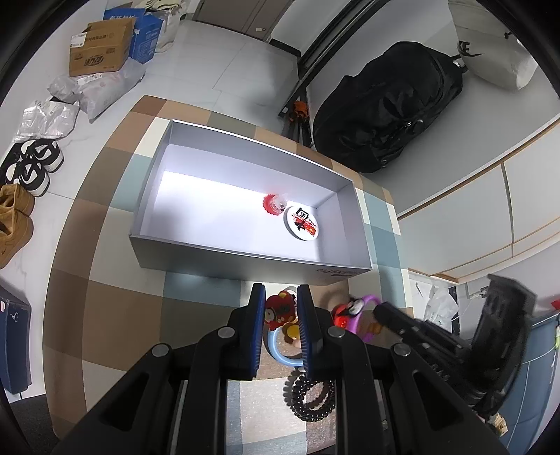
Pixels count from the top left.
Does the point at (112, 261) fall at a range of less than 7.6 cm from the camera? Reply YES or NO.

NO.

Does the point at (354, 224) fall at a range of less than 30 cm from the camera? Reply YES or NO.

YES.

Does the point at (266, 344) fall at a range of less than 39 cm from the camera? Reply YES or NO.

YES.

